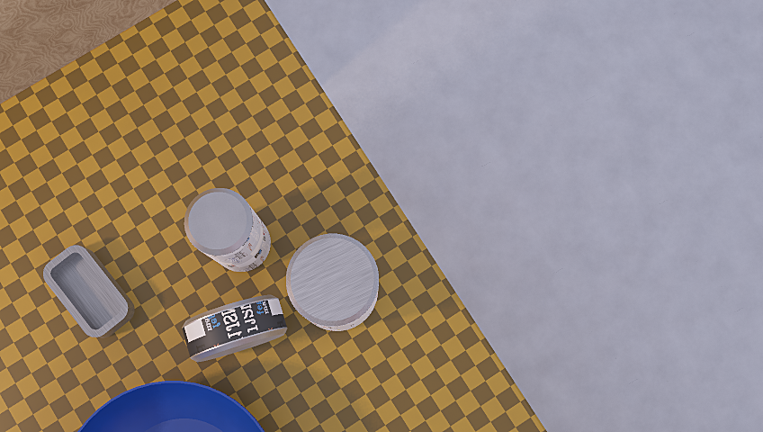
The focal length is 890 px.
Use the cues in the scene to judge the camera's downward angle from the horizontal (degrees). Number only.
81

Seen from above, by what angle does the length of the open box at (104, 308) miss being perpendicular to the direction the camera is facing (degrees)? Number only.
50

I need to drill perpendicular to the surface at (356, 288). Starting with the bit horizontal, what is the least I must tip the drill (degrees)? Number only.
90

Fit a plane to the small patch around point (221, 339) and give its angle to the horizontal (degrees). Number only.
10

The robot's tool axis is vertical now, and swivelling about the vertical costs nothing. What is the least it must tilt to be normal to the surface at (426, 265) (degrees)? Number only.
0

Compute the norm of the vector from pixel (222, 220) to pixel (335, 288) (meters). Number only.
0.102

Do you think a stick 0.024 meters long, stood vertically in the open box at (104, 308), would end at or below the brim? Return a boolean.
false

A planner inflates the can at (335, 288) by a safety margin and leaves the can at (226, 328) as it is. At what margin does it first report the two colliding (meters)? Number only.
0.013

